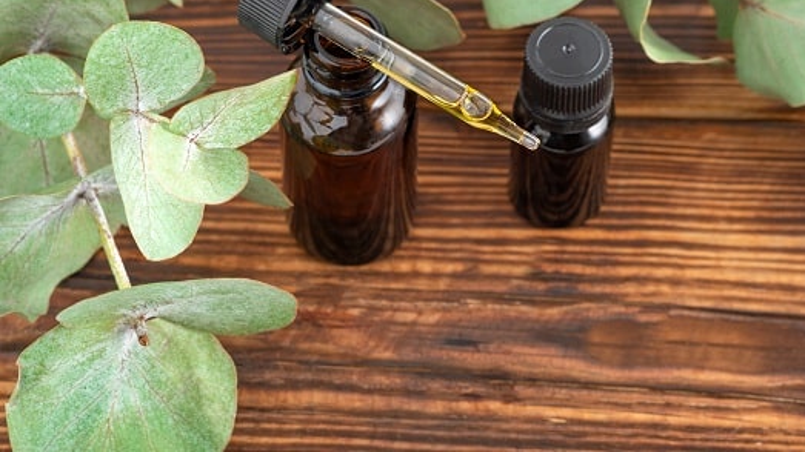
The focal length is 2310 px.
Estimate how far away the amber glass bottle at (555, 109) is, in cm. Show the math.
Endpoints: (567, 16), (558, 227)
Actual size ≈ 5.3 cm
Size in pixels = √((567 - 558)² + (227 - 16)²) = 211 px
Depth = focal length × actual size / size in pixels = 2310 × 5.3 / 211 = 58.0 cm
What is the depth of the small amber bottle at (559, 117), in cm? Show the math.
Endpoints: (567, 16), (558, 227)
Actual size ≈ 5.3 cm
Size in pixels = √((567 - 558)² + (227 - 16)²) = 211 px
Depth = focal length × actual size / size in pixels = 2310 × 5.3 / 211 = 58.0 cm
